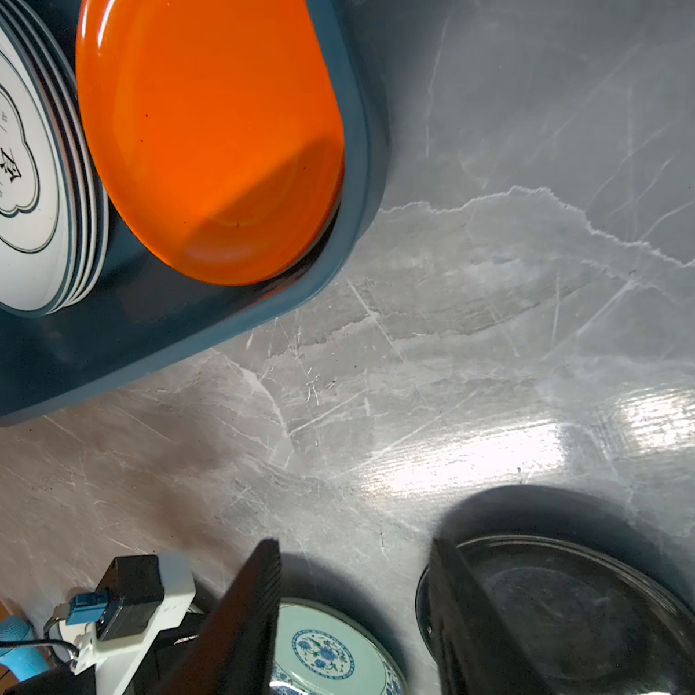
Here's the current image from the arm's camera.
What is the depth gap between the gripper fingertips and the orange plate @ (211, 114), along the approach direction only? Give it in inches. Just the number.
6.2
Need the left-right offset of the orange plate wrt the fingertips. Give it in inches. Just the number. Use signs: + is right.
-2.7
